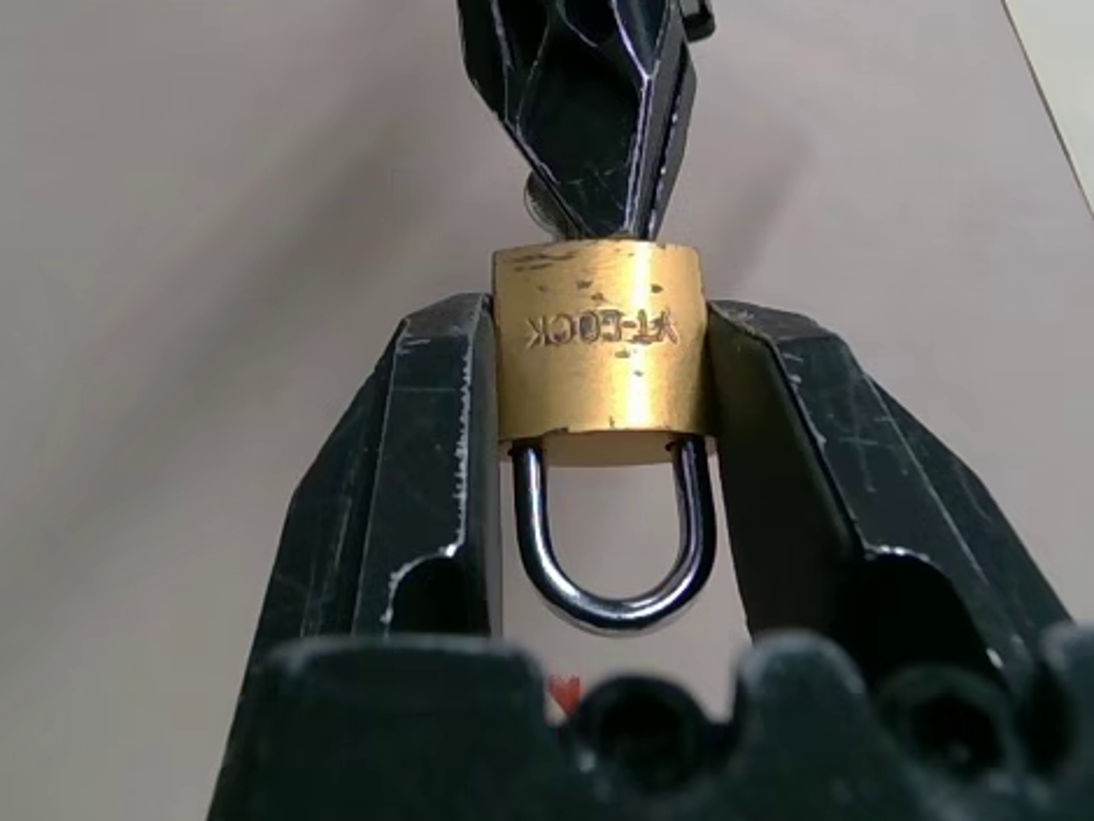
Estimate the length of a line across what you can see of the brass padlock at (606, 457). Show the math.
Actual size ≈ 4.1 cm
Edges: (596, 243), (615, 631)
Size in the image = sqrt((615 - 596)^2 + (631 - 243)^2) = 388 px
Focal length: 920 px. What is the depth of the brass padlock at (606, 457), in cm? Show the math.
Distance = focal length * actual size / size in the image = 920 * 4.1 / 388 = 9.7 cm
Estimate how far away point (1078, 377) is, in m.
0.291
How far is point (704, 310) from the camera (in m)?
0.108
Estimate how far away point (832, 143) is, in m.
0.306
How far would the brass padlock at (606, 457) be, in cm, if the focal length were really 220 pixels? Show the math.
Distance = focal length * actual size / size in the image = 220 * 4.1 / 388 = 2.3 cm
